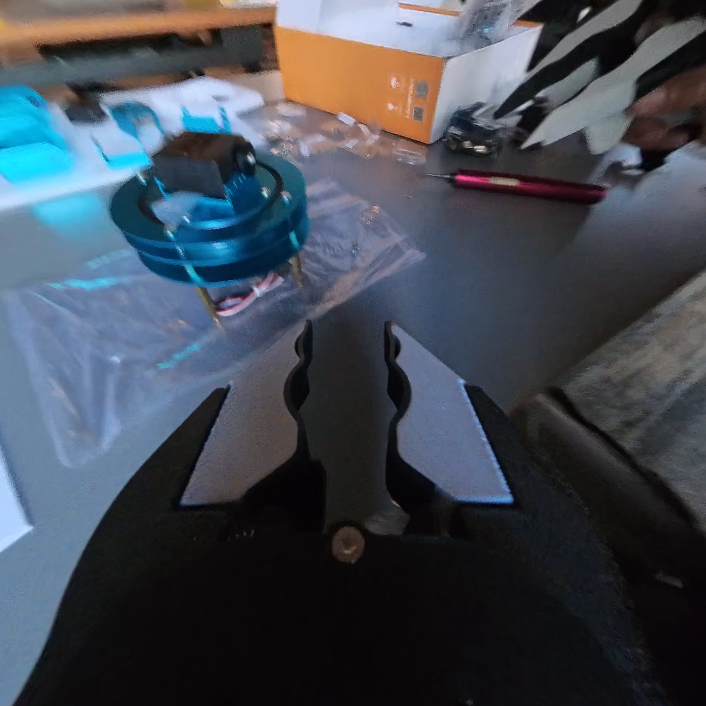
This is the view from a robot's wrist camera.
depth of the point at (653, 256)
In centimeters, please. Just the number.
28.5
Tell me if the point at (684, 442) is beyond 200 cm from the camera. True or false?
False
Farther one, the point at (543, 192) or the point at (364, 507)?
point at (543, 192)
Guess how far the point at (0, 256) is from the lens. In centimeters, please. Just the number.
25.8
